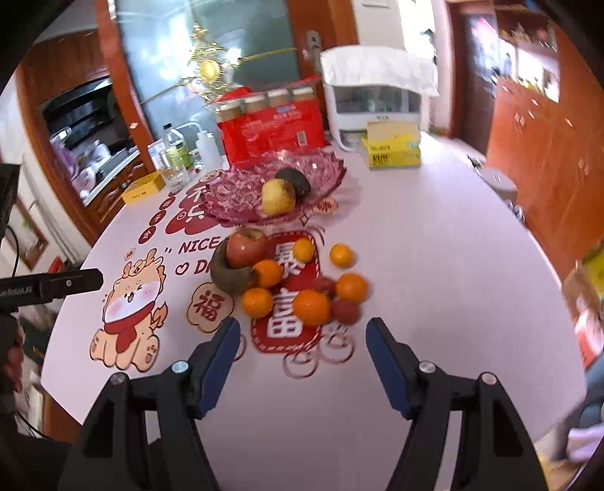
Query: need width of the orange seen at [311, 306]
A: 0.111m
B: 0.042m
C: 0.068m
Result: B
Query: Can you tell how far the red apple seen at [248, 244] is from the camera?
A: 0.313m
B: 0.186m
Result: A
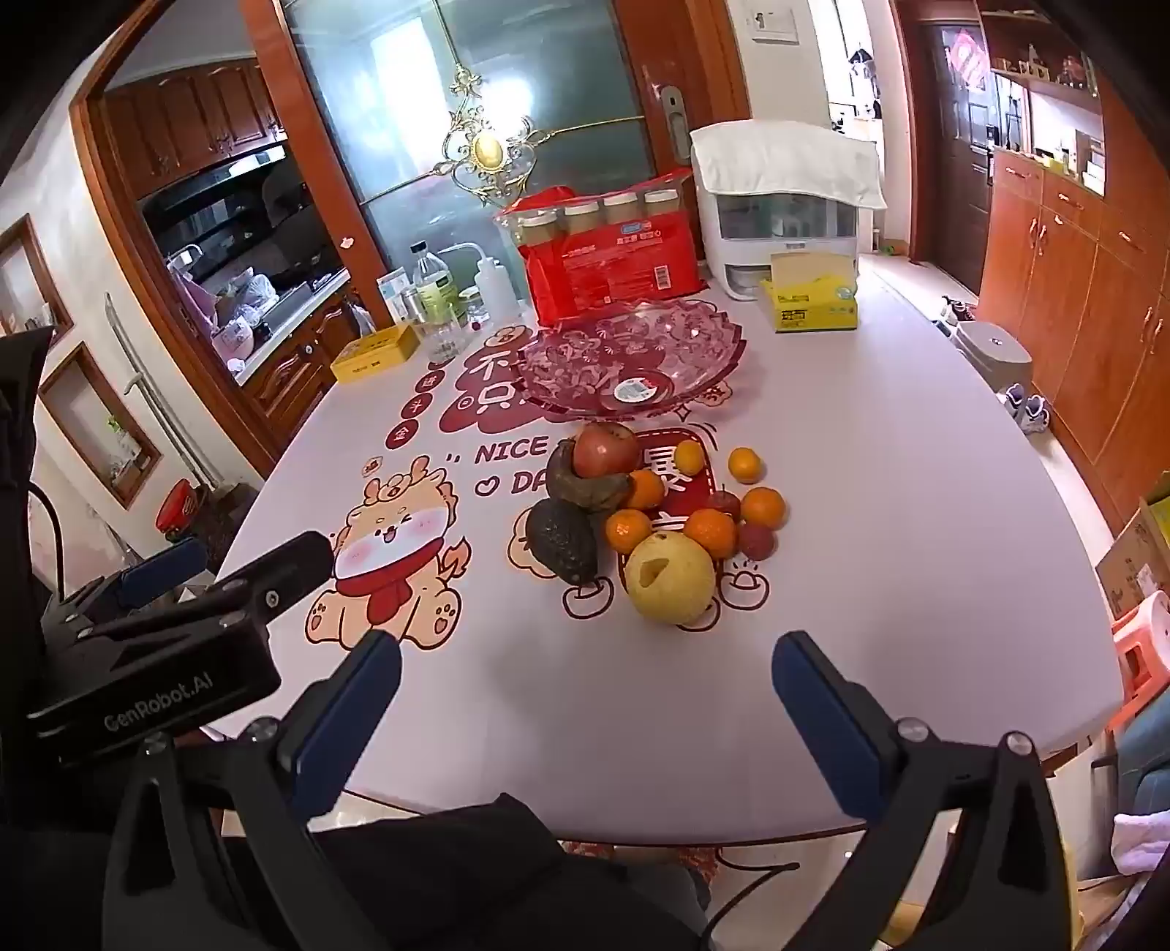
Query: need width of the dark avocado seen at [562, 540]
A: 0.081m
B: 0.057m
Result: B
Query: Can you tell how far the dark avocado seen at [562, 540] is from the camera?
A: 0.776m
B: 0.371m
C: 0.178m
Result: B
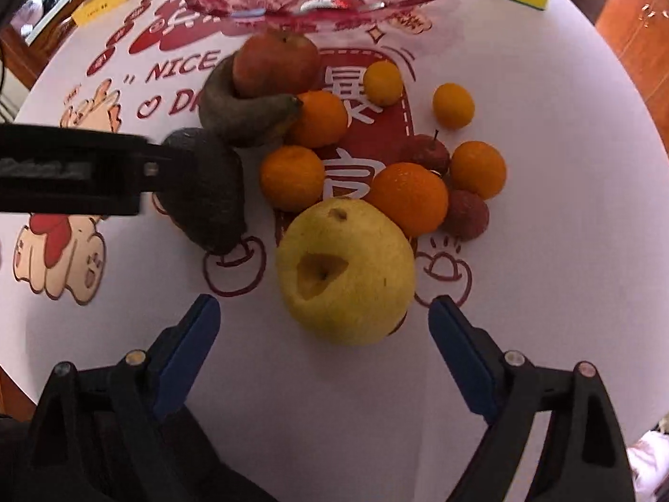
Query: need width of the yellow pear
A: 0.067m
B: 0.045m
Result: A
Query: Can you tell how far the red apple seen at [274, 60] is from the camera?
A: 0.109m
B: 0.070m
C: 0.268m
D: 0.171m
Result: D
